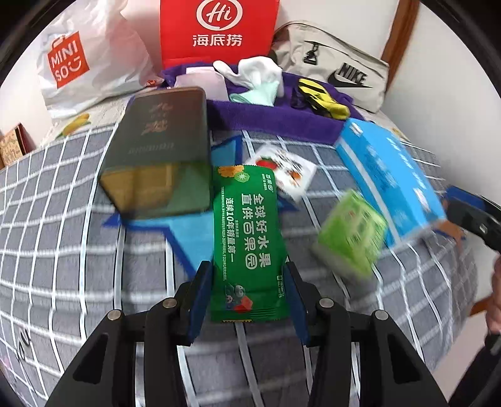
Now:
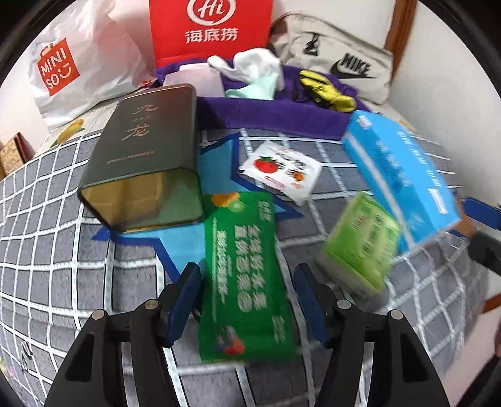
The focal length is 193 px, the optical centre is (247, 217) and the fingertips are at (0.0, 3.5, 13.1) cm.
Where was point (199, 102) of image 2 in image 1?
[208, 105]
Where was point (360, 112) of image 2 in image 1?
[354, 119]
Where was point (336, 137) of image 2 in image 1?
[330, 142]
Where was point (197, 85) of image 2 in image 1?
[206, 89]
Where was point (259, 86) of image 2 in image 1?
[261, 93]
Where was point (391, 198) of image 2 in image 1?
[379, 197]
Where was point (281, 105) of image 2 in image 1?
[282, 112]
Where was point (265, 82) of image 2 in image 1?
[267, 89]
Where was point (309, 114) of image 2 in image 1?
[307, 120]
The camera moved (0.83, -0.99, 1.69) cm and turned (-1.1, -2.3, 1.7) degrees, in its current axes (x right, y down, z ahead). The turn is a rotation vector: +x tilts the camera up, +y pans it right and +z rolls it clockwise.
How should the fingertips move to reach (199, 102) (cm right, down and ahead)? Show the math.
Same point in image 1: (208, 105)
Lens distortion: too large to triangulate
Estimated depth: about 16.5 cm
Right of the camera: about -4.8 cm
Down from the camera: about -11.6 cm
Offset = (right, down, depth) - fingertips = (-4.8, -11.6, 16.5) - (0.0, 3.5, 13.1) = (-4.8, -15.1, 3.4) cm
If I closed now, would that point be between the fingertips? no
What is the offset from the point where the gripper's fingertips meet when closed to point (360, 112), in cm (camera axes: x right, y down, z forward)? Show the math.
Same point in image 1: (354, 119)
Lens distortion: too large to triangulate
Estimated depth: about 16.5 cm
Right of the camera: about 12.8 cm
Down from the camera: about -11.9 cm
Offset = (right, down, depth) - fingertips = (12.8, -11.9, 16.5) - (0.0, 3.5, 13.1) = (12.8, -15.4, 3.4) cm
If I closed now, would that point be between the fingertips? no
